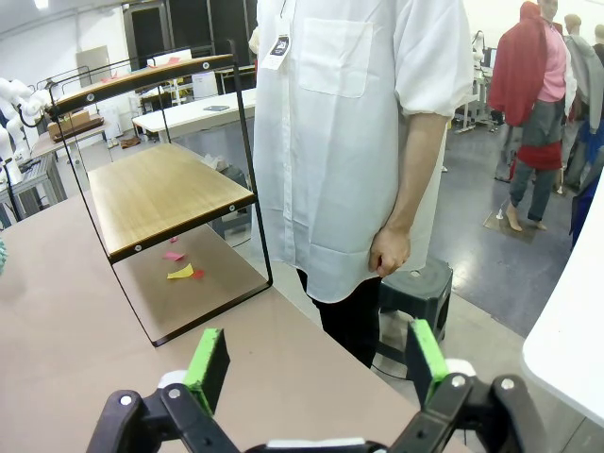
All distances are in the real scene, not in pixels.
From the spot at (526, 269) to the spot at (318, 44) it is 69.3 in.
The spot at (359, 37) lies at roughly 17.1 in from the camera.
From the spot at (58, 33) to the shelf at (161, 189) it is 237.2 in.
